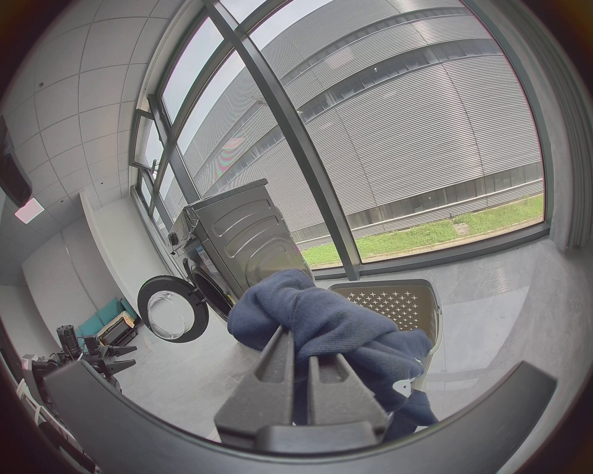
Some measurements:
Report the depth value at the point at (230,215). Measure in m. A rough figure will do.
0.55
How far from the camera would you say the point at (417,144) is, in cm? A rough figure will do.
65
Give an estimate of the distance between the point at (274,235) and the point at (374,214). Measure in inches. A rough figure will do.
25
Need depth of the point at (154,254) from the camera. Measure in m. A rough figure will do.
3.14
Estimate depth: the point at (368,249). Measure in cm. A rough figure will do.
106
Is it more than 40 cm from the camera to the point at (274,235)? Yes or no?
yes
